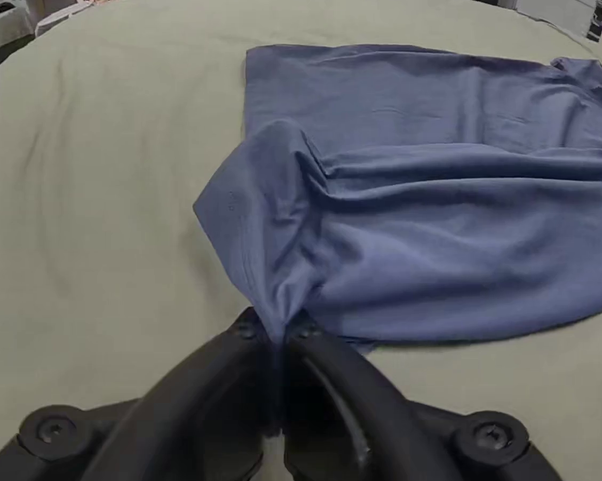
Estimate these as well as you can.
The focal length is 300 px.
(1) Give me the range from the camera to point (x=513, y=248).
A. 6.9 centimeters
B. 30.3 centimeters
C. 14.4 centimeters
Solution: C.
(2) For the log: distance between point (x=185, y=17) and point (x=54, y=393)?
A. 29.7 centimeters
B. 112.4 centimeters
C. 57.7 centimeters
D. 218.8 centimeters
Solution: C.
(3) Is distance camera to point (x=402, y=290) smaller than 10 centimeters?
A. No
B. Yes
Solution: A.
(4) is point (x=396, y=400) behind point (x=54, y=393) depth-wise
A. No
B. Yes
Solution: A.
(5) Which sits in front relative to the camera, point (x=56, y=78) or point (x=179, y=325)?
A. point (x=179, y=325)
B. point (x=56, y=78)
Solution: A.
